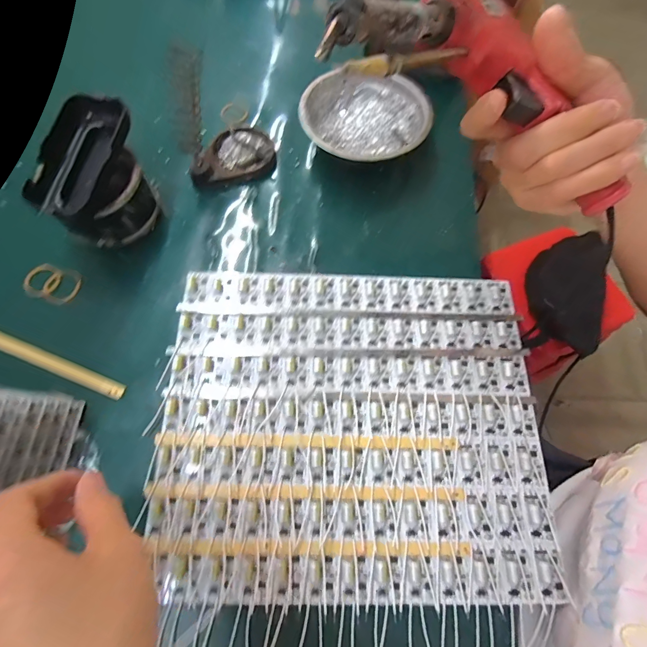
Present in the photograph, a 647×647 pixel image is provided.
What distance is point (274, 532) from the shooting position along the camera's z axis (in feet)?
0.82

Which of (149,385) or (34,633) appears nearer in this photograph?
(34,633)

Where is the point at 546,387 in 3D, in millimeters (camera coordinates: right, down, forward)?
(529, 153, 849)

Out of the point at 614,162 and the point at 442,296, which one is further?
the point at 442,296

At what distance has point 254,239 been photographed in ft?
1.11

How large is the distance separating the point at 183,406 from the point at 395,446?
16.7cm

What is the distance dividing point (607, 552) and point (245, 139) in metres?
0.44

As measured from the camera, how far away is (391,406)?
0.937ft

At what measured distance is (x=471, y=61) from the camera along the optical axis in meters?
0.19

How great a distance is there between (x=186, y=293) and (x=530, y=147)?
0.27 metres

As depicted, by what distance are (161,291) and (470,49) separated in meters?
0.29

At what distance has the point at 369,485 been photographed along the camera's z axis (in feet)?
0.87

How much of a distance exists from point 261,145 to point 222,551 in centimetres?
37.0

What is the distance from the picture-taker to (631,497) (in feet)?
0.68

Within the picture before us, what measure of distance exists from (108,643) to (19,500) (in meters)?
0.08

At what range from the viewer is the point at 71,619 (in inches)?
5.17

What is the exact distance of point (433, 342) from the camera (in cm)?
30.6

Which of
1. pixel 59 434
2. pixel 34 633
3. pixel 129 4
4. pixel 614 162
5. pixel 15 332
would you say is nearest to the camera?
pixel 34 633

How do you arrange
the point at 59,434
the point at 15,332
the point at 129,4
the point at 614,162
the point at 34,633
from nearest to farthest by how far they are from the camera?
the point at 34,633
the point at 614,162
the point at 59,434
the point at 15,332
the point at 129,4

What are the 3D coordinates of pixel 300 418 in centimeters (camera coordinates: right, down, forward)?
(-1.8, 7.5, 28.0)

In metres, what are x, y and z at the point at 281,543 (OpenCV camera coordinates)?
(-0.029, 0.153, 0.248)

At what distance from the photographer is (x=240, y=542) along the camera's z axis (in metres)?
0.25
